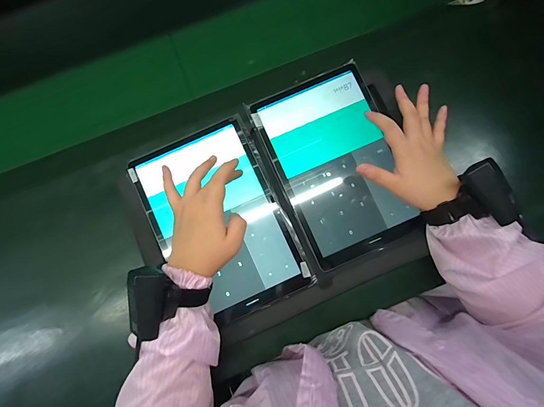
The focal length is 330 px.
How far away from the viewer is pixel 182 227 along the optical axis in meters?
0.375

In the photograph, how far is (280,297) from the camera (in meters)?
0.439

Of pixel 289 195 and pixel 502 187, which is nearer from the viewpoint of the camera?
pixel 502 187

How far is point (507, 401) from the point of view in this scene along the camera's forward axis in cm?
22.0

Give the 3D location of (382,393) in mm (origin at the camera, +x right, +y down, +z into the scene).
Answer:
(93, 162, 278)

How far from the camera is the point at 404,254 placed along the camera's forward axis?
437 millimetres

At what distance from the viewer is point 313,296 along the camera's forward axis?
16.74 inches

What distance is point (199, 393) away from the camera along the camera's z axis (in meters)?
0.357

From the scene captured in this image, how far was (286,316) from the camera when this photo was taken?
423 millimetres

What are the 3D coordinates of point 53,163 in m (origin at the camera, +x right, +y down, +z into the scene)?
(-0.314, -0.058, 0.470)

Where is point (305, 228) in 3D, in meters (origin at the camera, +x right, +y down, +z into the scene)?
(0.046, 0.034, 0.447)

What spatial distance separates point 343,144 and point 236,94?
183 mm

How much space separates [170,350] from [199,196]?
16.2 centimetres

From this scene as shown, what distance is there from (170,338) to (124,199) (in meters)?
0.208

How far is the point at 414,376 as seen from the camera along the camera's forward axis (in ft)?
0.900

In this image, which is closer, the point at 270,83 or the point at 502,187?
the point at 502,187

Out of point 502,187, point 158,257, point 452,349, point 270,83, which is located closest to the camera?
point 452,349

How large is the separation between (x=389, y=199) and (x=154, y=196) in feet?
1.061

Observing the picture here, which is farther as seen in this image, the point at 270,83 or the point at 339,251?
the point at 270,83

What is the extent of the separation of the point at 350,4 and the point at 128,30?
18.26 inches

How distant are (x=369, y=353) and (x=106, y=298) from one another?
0.364 meters

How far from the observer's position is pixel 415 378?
0.895ft

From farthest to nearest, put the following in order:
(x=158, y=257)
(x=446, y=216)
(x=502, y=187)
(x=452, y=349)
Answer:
1. (x=158, y=257)
2. (x=446, y=216)
3. (x=502, y=187)
4. (x=452, y=349)
